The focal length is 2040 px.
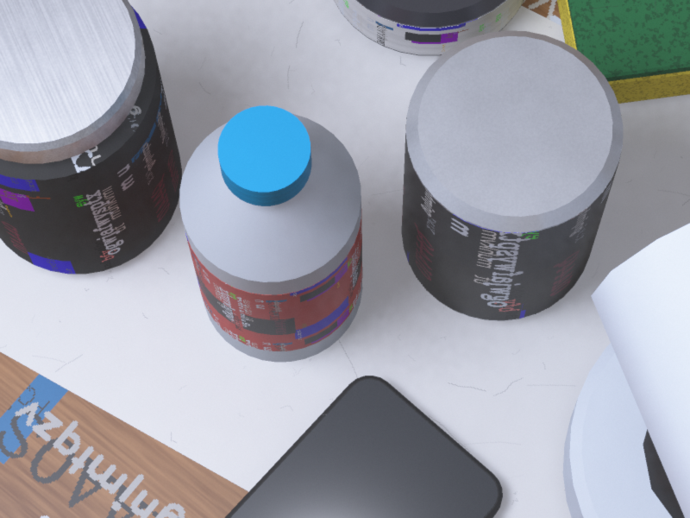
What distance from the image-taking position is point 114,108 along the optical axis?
2.225 ft

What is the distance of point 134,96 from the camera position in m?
0.689

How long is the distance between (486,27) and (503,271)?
0.126 metres

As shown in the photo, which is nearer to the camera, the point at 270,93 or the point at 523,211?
the point at 523,211

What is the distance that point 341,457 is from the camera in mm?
760

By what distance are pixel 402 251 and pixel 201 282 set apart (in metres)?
0.094

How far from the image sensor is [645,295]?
63.3 centimetres

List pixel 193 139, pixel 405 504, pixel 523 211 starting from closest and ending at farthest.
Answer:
pixel 523 211, pixel 405 504, pixel 193 139

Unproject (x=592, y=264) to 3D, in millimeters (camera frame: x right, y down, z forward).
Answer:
(96, 2, 792)

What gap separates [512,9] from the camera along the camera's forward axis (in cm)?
81.2

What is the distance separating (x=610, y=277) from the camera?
2.117ft

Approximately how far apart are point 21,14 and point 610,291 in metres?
0.218

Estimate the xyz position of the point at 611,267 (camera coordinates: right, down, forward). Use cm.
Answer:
(10.3, 0.3, 79.1)

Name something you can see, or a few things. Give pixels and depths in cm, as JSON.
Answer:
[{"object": "can", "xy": [507, 173], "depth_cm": 68.6}]

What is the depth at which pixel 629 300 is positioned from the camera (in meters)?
0.638

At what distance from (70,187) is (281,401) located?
129 millimetres

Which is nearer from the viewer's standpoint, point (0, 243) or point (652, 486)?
point (652, 486)

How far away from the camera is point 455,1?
2.591 feet
